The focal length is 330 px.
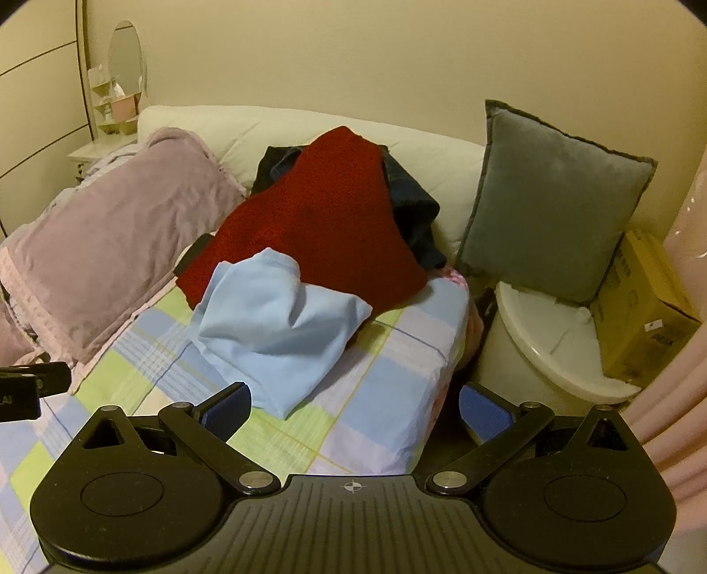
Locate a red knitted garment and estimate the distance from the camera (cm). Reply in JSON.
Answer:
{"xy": [318, 220], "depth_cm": 57.7}

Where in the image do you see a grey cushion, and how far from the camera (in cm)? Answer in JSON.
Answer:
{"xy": [552, 207], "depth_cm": 57.1}

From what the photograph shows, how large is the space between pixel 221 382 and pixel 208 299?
164mm

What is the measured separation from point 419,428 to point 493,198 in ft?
1.610

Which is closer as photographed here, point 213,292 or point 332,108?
point 213,292

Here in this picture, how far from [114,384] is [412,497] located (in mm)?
702

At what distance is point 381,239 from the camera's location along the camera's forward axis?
22.43 inches

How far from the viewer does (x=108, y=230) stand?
2.128 ft

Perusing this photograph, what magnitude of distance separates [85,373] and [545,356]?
3.255 feet

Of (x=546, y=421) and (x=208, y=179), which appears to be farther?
(x=208, y=179)

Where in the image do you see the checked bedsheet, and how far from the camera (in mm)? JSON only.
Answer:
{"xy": [375, 388], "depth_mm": 559}

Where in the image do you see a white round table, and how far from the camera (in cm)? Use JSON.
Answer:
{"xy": [556, 344], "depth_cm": 61.7}

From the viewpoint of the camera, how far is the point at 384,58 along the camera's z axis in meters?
0.679

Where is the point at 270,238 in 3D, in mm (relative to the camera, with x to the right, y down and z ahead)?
(-144, -127, 609)

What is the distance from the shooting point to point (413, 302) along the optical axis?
0.698 meters

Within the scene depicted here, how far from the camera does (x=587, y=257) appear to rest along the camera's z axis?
605 mm

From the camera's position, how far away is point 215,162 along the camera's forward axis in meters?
0.895

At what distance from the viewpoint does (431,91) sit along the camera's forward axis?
689 mm

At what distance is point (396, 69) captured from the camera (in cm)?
68.6

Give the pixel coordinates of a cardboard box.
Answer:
[640, 309]

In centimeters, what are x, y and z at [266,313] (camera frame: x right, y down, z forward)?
(-11.8, 1.4, 47.7)

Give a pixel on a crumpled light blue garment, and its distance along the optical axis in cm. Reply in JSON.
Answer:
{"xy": [278, 326], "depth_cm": 47.0}

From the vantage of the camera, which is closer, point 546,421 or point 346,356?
point 546,421
